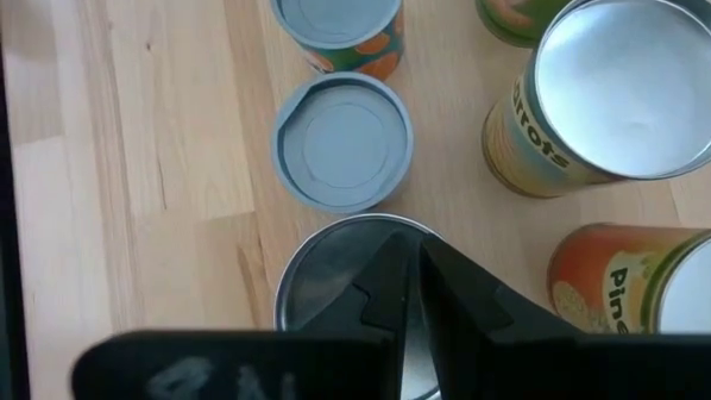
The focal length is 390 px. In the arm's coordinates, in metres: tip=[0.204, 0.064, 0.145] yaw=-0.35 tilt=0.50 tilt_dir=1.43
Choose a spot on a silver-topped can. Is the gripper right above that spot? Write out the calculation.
Silver-topped can: at (622, 108)
Where the gripper would land: (420, 241)
Gap right in the picture ≈ 0.071 m
Gap up in the picture ≈ 0.047 m
Picture right, in the arm's axes = (cos(yaw), sin(yaw)) = (cos(-0.35), sin(-0.35)) = (0.939, -0.343)
Picture up, in the arm's axes = (-sin(yaw), cos(yaw)) = (0.343, 0.939)
Move = gap right · picture right + gap up · picture up = 0.071 · (0.939, -0.343) + 0.047 · (0.343, 0.939) = (0.083, 0.020) m
Target = tip + move = (0.204, 0.064) + (0.083, 0.020) = (0.287, 0.084) m
Distance to move = √(0.083² + 0.020²) = 0.085 m
Lined up (within 0.02 m)? 0.085 ≥ 0.02, so no
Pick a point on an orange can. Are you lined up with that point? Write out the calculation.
Orange can: at (643, 280)
Where the gripper would land: (420, 241)
Gap right in the picture ≈ 0.080 m
Gap up in the picture ≈ -0.011 m
Picture right, in the arm's axes = (cos(yaw), sin(yaw)) = (cos(-0.35), sin(-0.35)) = (0.939, -0.343)
Picture up, in the arm's axes = (-sin(yaw), cos(yaw)) = (0.343, 0.939)
Move = gap right · picture right + gap up · picture up = 0.080 · (0.939, -0.343) + (-0.011) · (0.343, 0.939) = (0.071, -0.038) m
Target = tip + move = (0.204, 0.064) + (0.071, -0.038) = (0.275, 0.026) m
Distance to move = √(0.071² + (-0.038)²) = 0.081 m
Lined up (within 0.02 m)? 0.081 ≥ 0.02, so no
